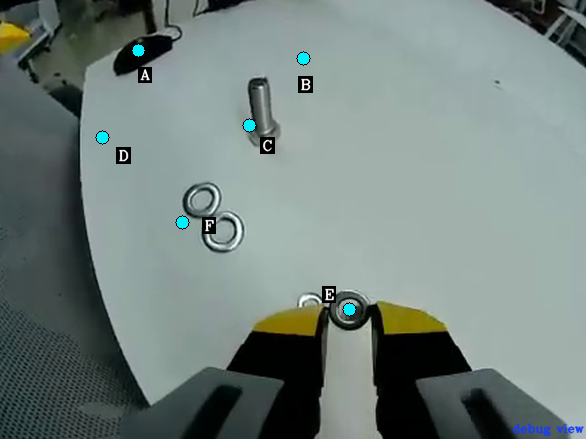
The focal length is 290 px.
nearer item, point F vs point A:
point F
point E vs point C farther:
point C
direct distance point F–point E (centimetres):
17.1
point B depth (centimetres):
35.5
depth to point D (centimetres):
29.8
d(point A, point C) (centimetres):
28.1
